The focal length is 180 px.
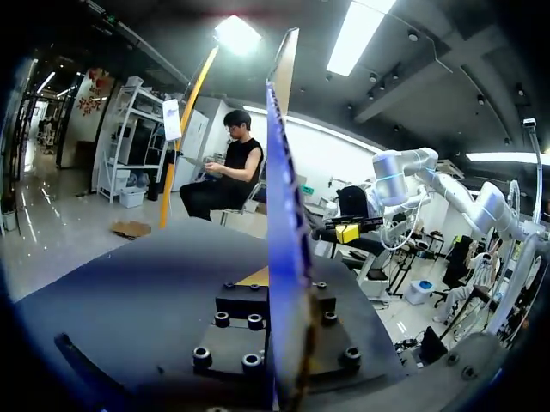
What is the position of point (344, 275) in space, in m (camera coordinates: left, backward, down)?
(-0.238, -0.570, 0.262)

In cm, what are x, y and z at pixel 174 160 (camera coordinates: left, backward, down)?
(55.5, -86.5, -22.4)

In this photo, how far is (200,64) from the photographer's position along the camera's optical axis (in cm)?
301.3

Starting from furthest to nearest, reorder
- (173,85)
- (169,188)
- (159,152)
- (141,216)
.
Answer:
1. (173,85)
2. (159,152)
3. (141,216)
4. (169,188)

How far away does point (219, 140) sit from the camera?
4.831m

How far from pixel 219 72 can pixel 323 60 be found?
267.8 cm

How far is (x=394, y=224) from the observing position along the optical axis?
68.92 inches

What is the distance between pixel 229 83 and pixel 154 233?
513.6cm

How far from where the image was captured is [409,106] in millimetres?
2616

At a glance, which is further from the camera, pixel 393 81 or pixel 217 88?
pixel 217 88

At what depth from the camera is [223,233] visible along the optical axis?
0.648m

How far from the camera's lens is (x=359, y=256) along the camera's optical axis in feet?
6.746

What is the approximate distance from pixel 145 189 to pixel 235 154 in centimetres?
212.6

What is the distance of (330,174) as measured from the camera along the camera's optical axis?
479.5 cm

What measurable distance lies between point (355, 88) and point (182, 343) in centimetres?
429.8

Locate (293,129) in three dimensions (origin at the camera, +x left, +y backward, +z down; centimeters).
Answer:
(-46.8, -473.0, -201.1)

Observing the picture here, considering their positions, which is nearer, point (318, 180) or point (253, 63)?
point (253, 63)

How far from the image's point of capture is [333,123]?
4.309 m

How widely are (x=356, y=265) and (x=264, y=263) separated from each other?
5.883ft

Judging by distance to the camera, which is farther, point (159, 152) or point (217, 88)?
point (217, 88)

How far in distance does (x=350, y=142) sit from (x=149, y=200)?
5102 mm

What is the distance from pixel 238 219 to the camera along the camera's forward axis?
334.7 centimetres

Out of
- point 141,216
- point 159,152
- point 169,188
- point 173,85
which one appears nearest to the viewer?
point 169,188
